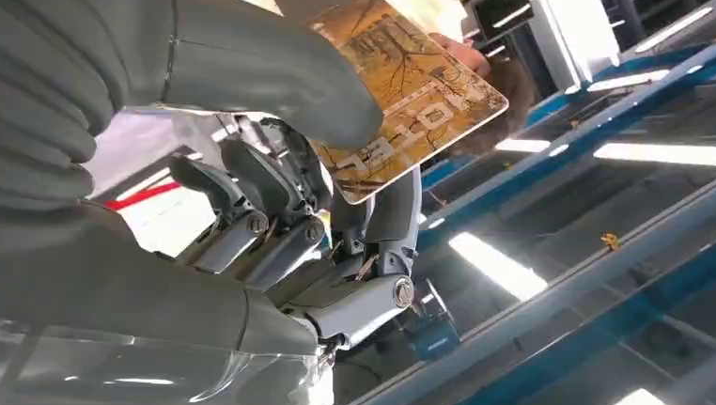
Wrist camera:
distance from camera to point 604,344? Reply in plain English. It's roughly 2.09 m from the lens.
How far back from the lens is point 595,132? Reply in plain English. Point 595,132 sits about 3.64 m away.
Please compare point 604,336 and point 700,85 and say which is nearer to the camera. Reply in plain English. Point 604,336, I think.
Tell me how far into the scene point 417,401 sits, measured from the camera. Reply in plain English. The camera is 2.27 m from point 417,401.
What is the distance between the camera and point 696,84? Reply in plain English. 3.64 m from the camera.
